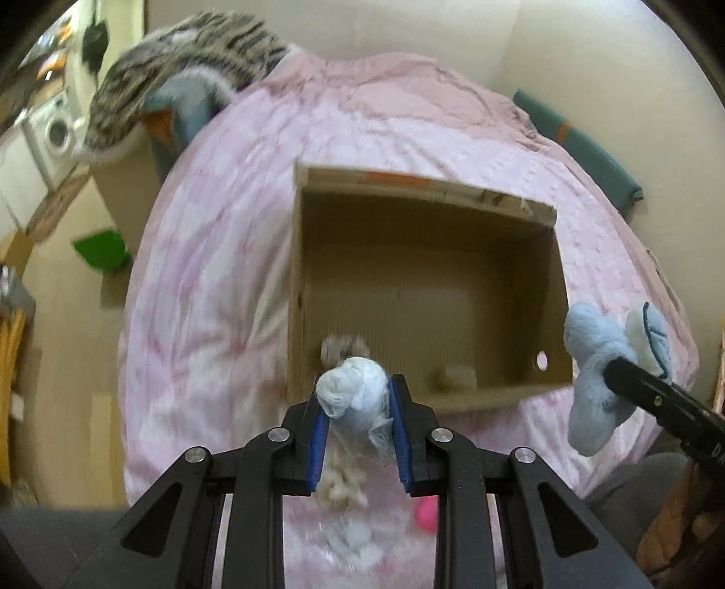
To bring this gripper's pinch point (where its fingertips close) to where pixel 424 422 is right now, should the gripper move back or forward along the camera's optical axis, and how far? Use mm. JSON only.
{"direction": "back", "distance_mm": 45}

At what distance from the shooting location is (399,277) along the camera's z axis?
0.324m

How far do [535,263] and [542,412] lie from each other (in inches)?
7.44

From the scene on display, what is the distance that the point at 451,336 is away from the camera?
317 mm

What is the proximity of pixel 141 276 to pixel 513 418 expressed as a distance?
0.493 metres

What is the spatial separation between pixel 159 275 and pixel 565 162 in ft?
4.139

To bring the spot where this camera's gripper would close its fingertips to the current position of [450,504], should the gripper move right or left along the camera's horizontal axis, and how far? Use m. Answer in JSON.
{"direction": "right", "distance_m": 0.022}

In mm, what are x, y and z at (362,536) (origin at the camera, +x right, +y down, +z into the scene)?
(3, 209, 192)

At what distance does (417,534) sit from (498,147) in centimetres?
106.5

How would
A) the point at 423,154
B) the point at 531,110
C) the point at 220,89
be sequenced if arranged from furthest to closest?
the point at 531,110, the point at 423,154, the point at 220,89

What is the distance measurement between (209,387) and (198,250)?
0.609 ft

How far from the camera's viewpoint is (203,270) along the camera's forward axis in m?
0.313

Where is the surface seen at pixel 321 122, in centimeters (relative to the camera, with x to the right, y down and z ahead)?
(-9.7, -47.2, 59.2)

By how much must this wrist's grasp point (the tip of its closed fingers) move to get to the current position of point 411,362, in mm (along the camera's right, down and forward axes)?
(57, 25, 170)

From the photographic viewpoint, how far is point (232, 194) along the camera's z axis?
375 millimetres

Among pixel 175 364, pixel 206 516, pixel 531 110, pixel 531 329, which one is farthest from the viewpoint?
pixel 531 110

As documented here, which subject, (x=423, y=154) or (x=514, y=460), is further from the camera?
(x=423, y=154)

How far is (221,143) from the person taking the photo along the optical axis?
1.250 feet

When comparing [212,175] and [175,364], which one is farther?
[212,175]

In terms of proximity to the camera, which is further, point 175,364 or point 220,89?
point 220,89

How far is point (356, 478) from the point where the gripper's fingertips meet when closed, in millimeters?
151

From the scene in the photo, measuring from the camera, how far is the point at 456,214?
255 millimetres

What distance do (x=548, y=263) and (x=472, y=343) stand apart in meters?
0.136

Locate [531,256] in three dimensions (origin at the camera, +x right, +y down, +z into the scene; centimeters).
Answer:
(21.5, -6.5, 29.8)

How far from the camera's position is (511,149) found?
0.790m

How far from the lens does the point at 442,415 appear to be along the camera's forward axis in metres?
0.280

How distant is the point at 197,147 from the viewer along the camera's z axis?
0.358 m
